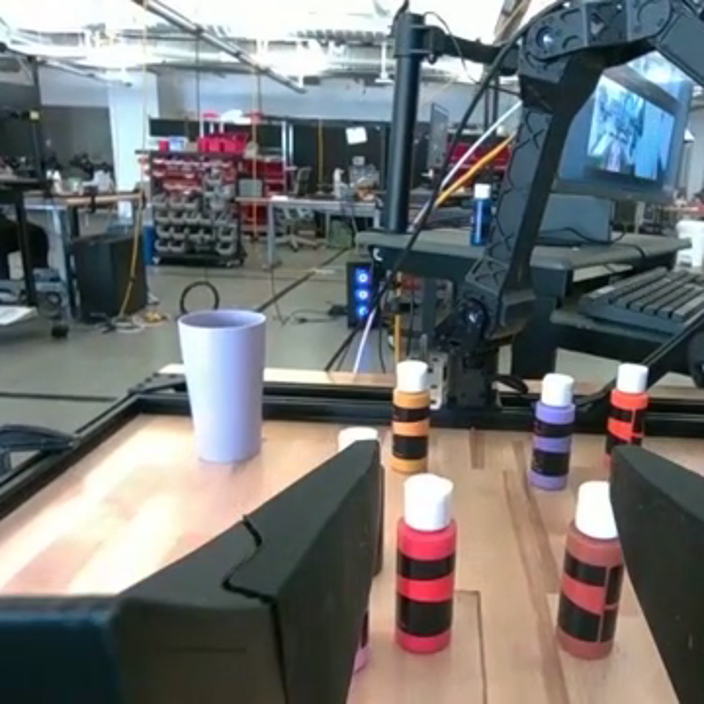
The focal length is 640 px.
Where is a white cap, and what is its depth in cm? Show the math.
Pixel: (427, 489)
Endpoints: (428, 474), (428, 530)
Span in pixels = 530 - 474 = 56 px
True span ≈ 3.0 cm
Depth = focal length * true span / span in pixels = 640 * 3.0 / 56 = 34.3 cm
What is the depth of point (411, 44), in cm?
112.3
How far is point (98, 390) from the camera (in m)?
3.09
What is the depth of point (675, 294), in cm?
99.5
